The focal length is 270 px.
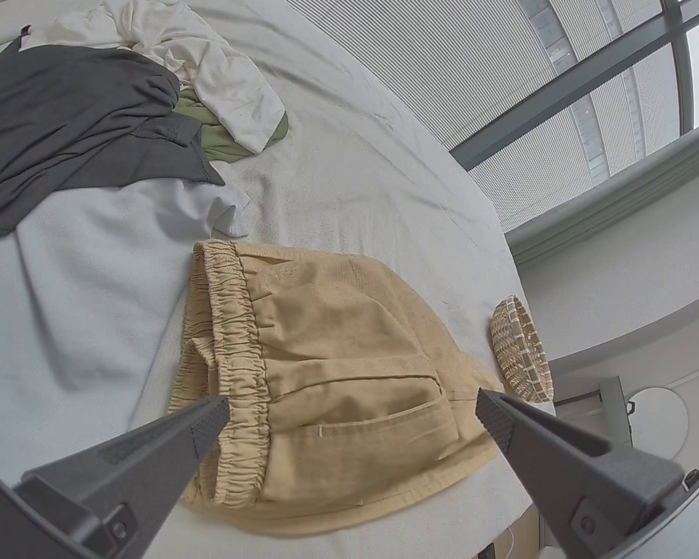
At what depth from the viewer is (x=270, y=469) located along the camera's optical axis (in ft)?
0.441

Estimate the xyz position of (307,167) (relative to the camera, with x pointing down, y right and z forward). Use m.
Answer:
(-0.160, -0.061, 0.360)

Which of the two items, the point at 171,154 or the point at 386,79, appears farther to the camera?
the point at 386,79

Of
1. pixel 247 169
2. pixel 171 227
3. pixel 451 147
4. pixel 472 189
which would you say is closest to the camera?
pixel 171 227

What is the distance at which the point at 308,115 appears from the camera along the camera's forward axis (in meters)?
0.414

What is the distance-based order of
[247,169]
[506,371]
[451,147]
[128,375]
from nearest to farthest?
[128,375] < [247,169] < [506,371] < [451,147]

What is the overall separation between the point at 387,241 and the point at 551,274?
6.192 feet

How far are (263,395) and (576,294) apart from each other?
83.50 inches

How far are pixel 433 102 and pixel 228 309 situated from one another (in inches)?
54.99

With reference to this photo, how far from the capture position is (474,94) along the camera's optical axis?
1067 millimetres

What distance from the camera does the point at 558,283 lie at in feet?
5.304

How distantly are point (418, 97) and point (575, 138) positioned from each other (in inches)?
36.63

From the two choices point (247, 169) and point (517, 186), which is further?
point (517, 186)

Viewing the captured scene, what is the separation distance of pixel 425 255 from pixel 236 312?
0.407 meters

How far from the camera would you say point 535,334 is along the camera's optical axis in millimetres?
668

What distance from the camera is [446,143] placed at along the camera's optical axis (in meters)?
1.323

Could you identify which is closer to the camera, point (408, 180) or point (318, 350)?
point (318, 350)

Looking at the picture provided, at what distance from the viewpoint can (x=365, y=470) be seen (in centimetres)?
15.0

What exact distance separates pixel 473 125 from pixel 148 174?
1528 mm

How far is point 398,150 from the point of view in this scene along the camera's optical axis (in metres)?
0.650

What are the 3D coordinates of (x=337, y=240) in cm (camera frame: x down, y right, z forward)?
(-5.1, -1.5, 34.7)

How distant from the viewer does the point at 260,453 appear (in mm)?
136

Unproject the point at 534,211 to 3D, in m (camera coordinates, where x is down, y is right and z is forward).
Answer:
(-0.444, 1.252, 1.536)
